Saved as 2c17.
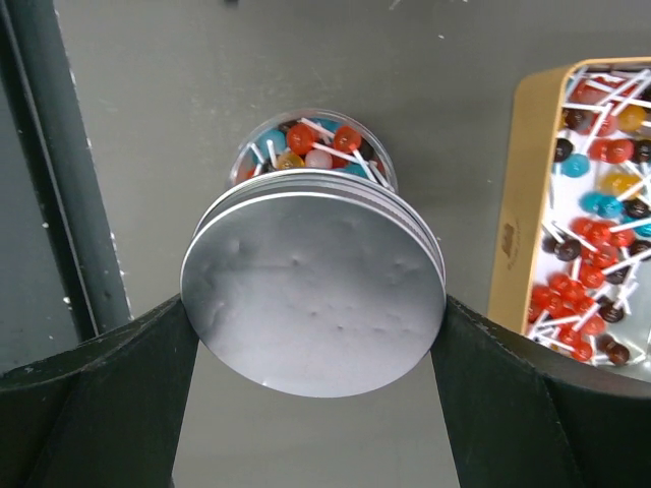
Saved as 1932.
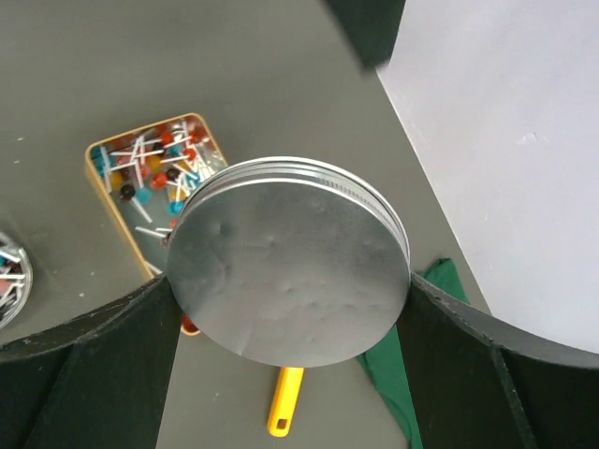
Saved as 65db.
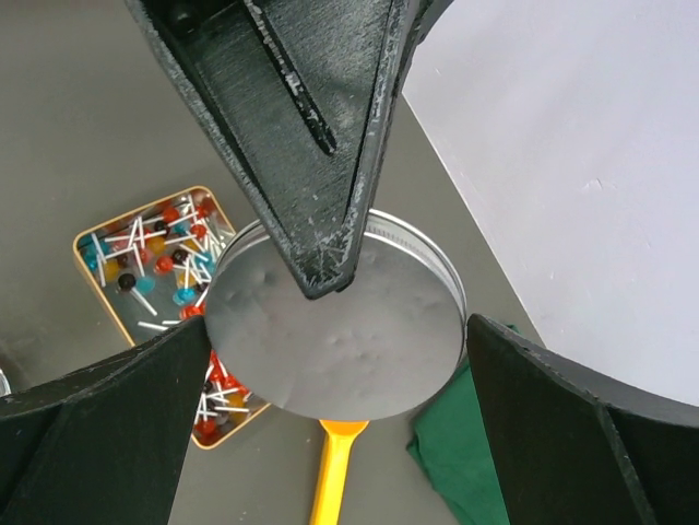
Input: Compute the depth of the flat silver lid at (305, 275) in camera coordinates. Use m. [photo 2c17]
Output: 0.114 m
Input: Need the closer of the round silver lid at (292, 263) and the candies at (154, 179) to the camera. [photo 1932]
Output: the round silver lid
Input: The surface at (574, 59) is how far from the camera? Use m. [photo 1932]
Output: 0.408 m
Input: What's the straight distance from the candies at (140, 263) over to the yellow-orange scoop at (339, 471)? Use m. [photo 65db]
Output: 0.257 m
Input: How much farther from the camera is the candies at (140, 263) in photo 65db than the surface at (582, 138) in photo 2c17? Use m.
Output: 0.135 m
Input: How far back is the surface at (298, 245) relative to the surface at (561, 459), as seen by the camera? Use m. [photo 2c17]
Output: 0.042 m
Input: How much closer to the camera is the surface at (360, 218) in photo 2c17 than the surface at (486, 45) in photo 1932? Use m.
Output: 0.355 m
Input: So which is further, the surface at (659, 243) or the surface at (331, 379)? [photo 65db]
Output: the surface at (659, 243)
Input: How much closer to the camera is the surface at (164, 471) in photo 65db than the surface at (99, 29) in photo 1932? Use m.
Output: 0.260 m
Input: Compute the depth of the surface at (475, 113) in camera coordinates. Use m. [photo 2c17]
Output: 0.230 m
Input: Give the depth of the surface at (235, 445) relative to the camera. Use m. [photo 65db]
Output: 0.386 m
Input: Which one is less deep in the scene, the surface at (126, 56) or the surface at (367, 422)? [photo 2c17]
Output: the surface at (126, 56)
